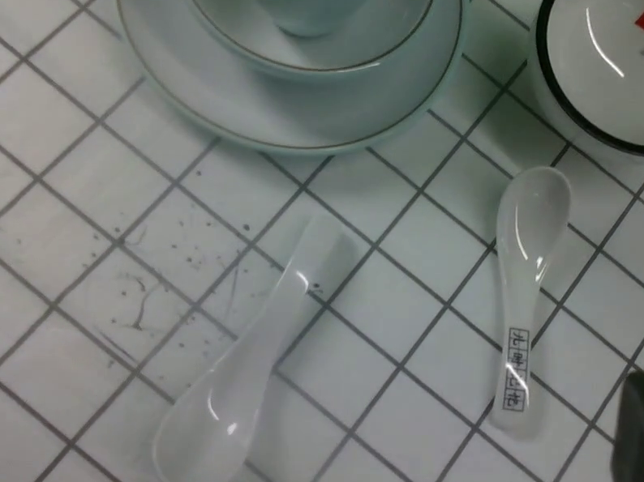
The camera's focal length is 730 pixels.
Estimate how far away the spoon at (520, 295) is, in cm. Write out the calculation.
True span: about 13.7 cm
Edges: (500, 427), (540, 167)
Span in pixels = sqrt((540 - 500)^2 + (427 - 167)^2) = 263 px
Depth = focal length * true span / span in pixels = 730 * 13.7 / 263 = 38.0 cm
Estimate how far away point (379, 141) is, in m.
0.383
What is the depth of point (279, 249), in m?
0.368
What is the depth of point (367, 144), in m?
0.381
